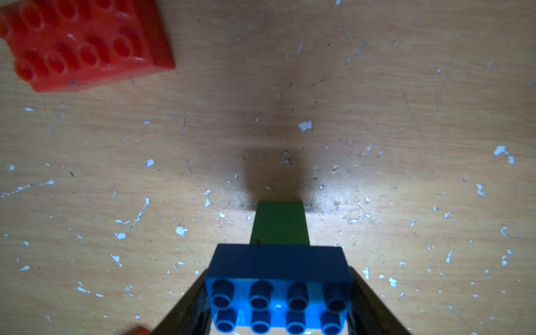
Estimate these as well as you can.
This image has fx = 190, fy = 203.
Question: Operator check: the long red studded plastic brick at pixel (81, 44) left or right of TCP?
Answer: The answer is left.

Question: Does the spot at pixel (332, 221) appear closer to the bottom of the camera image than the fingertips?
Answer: No.

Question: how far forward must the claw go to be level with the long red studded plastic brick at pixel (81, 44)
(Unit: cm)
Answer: I'd say 3.4 centimetres.

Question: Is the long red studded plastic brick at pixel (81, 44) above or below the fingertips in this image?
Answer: In the image, the long red studded plastic brick at pixel (81, 44) is above the fingertips.

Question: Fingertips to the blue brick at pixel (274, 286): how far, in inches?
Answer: About 0.7 inches from the blue brick at pixel (274, 286).

